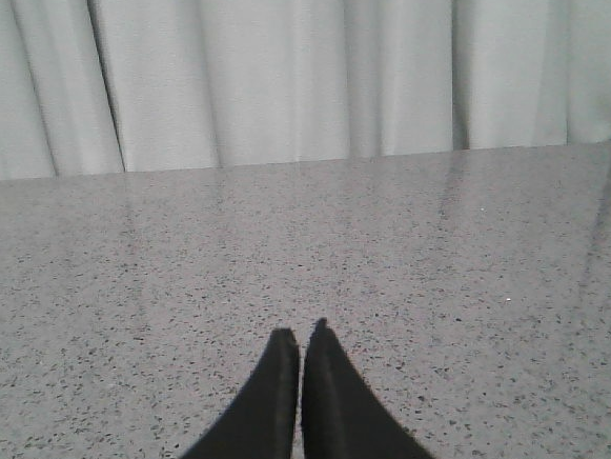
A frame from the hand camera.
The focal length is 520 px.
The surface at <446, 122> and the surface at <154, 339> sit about 47.7 centimetres from each other.
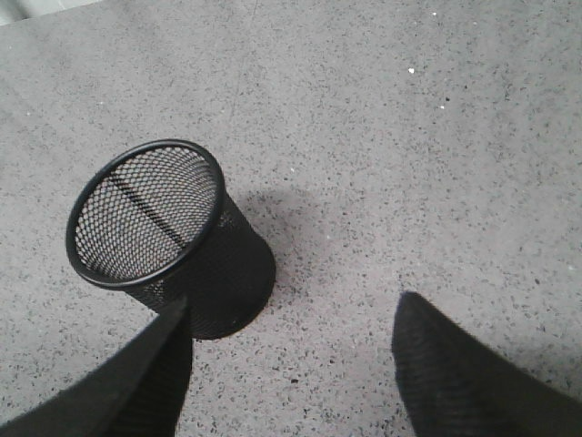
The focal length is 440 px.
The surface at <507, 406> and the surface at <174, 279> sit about 17.2 centimetres from each other.
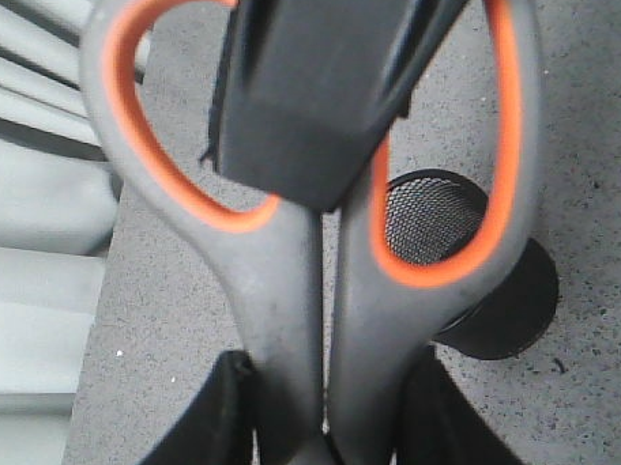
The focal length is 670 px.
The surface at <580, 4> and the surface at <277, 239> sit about 39.1 centimetres from each other.
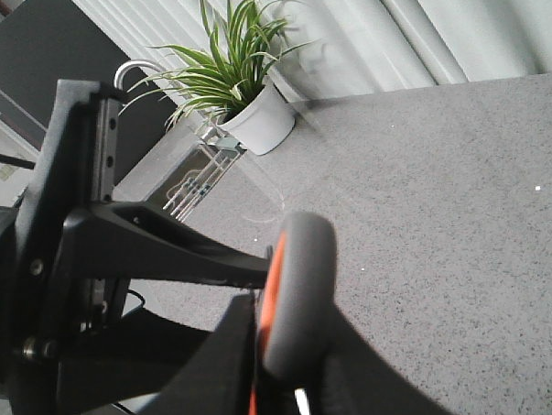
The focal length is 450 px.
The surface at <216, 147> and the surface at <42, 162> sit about 141.0 centimetres from each other.
